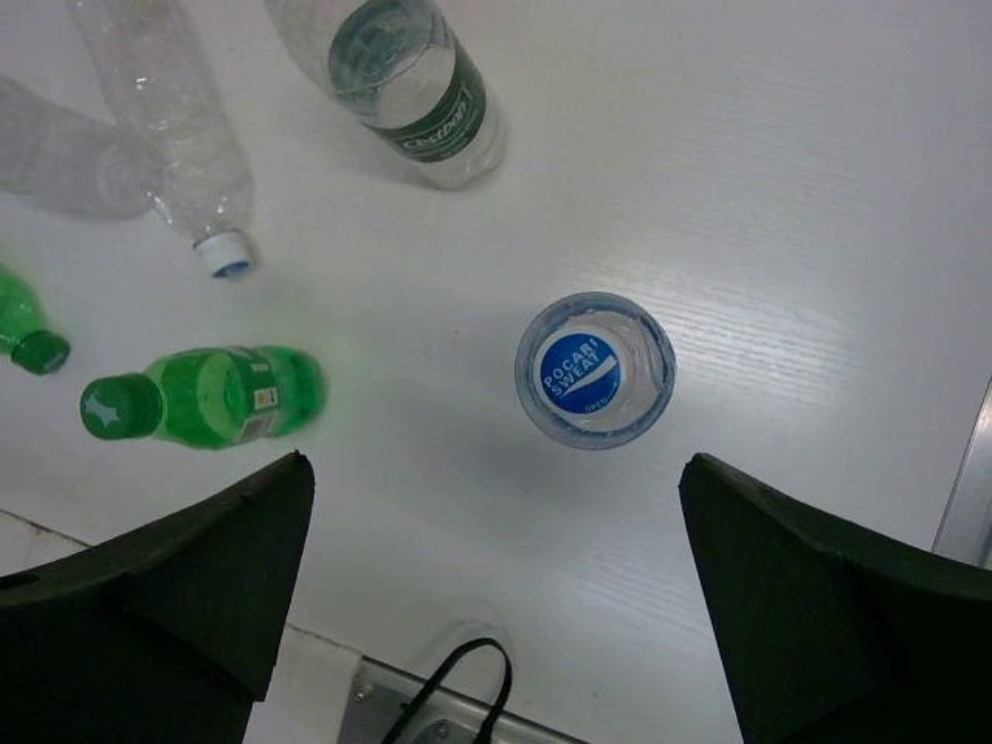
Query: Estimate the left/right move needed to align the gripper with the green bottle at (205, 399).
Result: 0.152 meters left
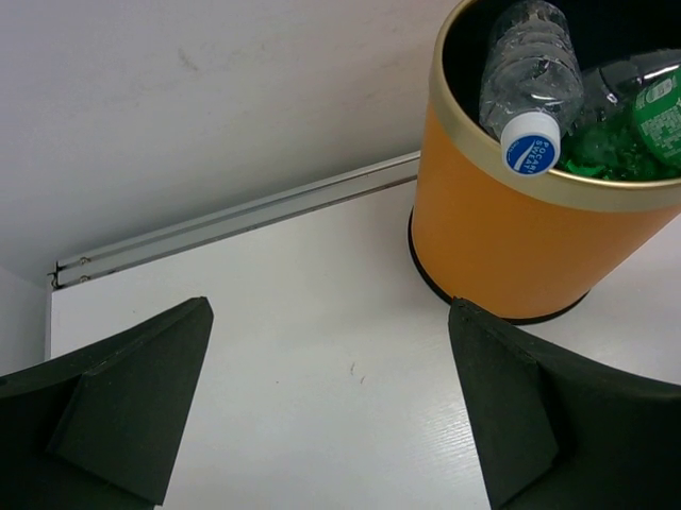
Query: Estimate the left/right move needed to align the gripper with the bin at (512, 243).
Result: 0.141 meters right
